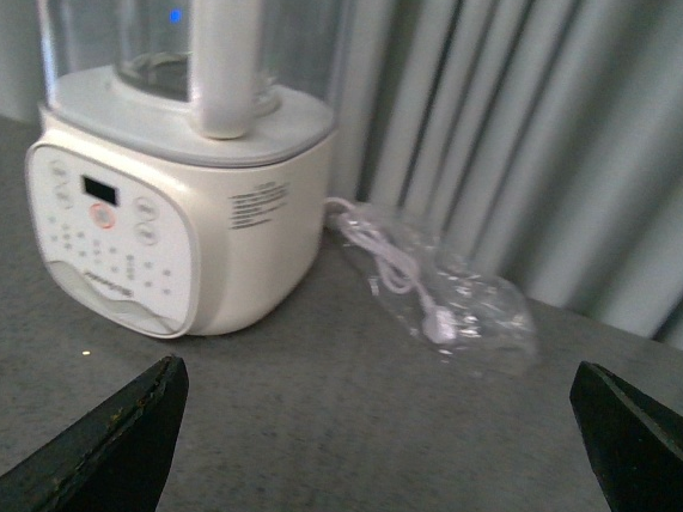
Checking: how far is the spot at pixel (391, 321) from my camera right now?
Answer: 47.1 centimetres
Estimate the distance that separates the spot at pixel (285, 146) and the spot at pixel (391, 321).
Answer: 21.8 centimetres
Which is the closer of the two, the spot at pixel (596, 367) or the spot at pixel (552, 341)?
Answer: the spot at pixel (596, 367)
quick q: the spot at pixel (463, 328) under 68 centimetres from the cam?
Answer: yep
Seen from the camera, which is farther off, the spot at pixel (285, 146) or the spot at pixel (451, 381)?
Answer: the spot at pixel (451, 381)
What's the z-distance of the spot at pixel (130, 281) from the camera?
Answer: 34.2 centimetres
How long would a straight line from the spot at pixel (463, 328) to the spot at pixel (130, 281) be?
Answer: 29.0 centimetres
